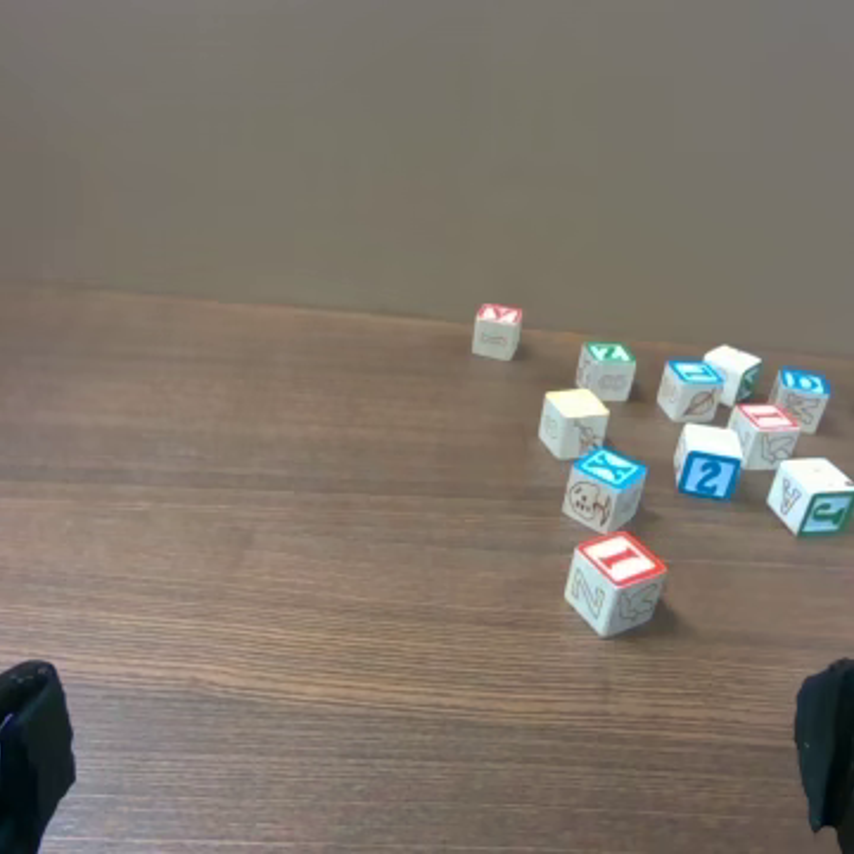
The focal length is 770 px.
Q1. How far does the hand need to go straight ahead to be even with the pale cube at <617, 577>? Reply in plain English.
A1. About 196mm along the axis.

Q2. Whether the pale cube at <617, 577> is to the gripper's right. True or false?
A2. True.

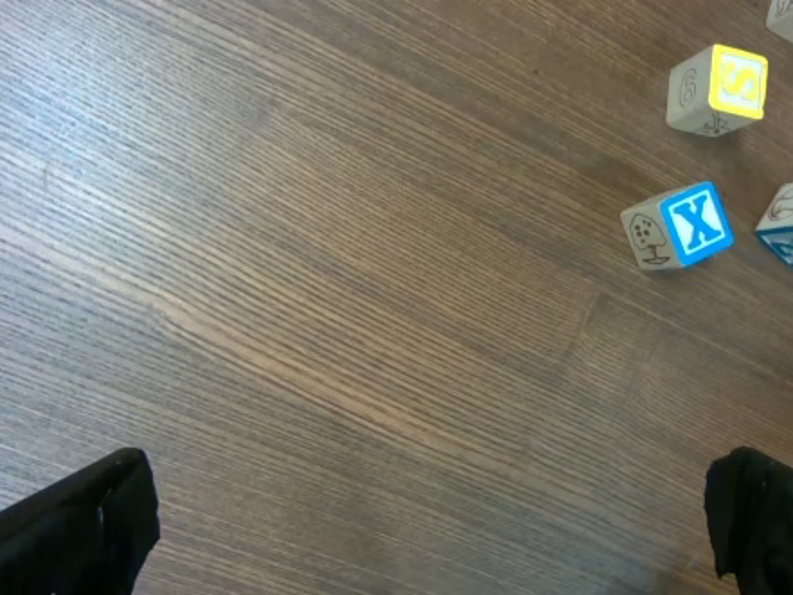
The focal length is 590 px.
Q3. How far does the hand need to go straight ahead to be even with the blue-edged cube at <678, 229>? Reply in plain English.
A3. About 159mm along the axis.

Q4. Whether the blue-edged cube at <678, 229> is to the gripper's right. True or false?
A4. True.

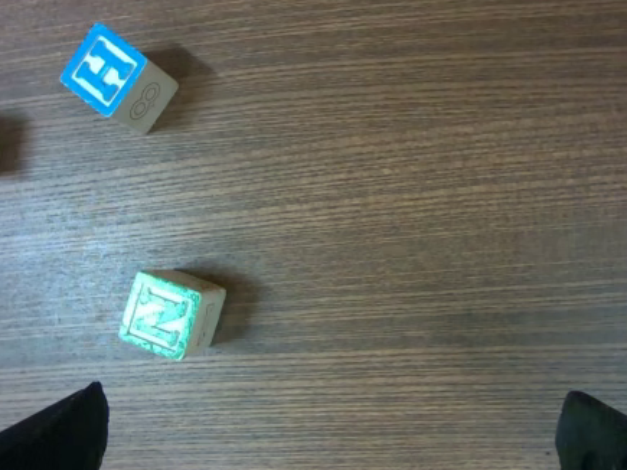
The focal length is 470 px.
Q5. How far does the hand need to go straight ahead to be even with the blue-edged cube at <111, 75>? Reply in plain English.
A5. About 130mm along the axis.

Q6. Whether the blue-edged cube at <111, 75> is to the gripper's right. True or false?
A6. False.

